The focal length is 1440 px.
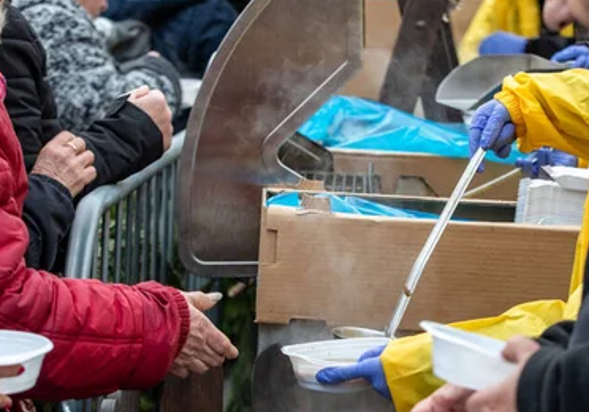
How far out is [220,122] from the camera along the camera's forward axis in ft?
13.1

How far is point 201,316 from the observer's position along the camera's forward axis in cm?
295

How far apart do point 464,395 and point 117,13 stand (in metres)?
4.38

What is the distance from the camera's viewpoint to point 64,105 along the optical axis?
4621 millimetres

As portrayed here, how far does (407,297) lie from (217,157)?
871 millimetres

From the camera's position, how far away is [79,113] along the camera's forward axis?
15.2 ft

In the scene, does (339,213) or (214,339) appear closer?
(214,339)

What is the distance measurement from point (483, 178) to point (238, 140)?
3.49ft

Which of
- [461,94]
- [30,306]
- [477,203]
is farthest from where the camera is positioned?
[461,94]

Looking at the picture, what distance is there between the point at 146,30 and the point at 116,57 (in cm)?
25

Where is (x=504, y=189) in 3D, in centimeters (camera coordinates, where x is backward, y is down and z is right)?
(-468, -5, 68)

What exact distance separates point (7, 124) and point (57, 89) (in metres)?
2.01

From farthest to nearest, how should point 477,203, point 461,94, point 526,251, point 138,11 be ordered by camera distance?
point 138,11
point 461,94
point 477,203
point 526,251

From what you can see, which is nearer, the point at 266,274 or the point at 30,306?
the point at 30,306

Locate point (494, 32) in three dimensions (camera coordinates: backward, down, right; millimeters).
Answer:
(-7265, -874, 1010)

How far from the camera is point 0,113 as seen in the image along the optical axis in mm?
2590

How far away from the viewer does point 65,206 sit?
3.58 metres

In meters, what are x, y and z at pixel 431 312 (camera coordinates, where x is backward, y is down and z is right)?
(-3.60, 0.27, 0.34)

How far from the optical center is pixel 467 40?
763 centimetres

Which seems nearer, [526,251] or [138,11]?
[526,251]

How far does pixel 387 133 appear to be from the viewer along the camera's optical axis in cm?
497

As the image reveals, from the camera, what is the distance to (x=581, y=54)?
4.97m

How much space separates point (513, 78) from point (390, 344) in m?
1.11
